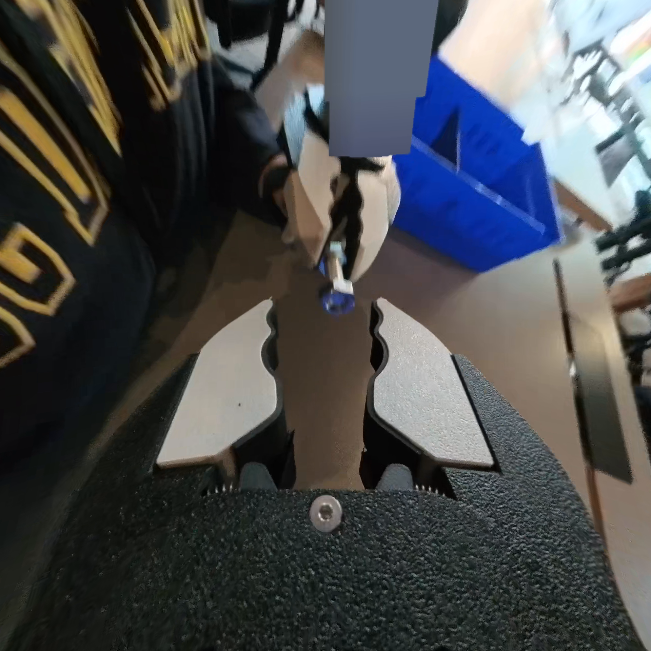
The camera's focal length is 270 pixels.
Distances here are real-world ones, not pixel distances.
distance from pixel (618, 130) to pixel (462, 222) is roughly 3.21m
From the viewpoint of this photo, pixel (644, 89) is 3.90m away.
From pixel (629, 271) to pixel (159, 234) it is 4.24m.
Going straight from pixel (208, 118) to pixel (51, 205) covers 0.16m.
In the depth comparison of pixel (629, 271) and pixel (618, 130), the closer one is pixel (618, 130).
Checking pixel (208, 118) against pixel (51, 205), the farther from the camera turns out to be pixel (208, 118).
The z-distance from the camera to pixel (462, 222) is 0.33m.
